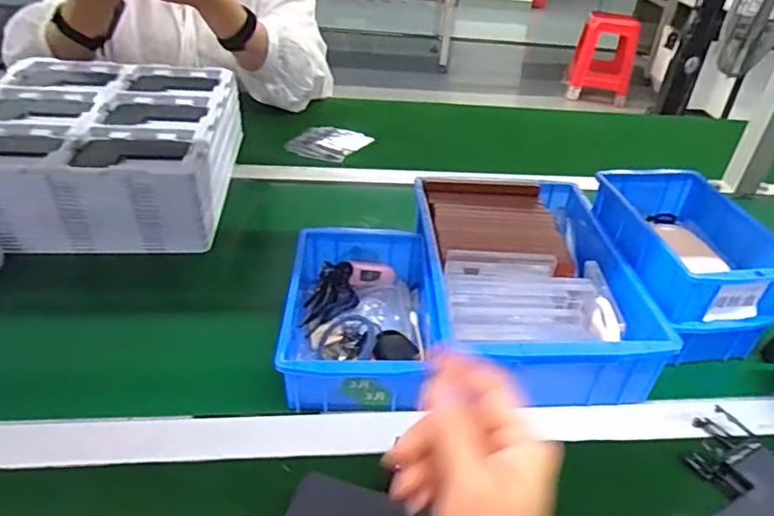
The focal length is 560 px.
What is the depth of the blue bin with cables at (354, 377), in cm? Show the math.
Edges: (352, 227), (352, 410)
True span: about 17.5 cm
Span in pixels = 410 - 227 = 183 px
Depth = focal length * true span / span in pixels = 560 * 17.5 / 183 = 53.6 cm
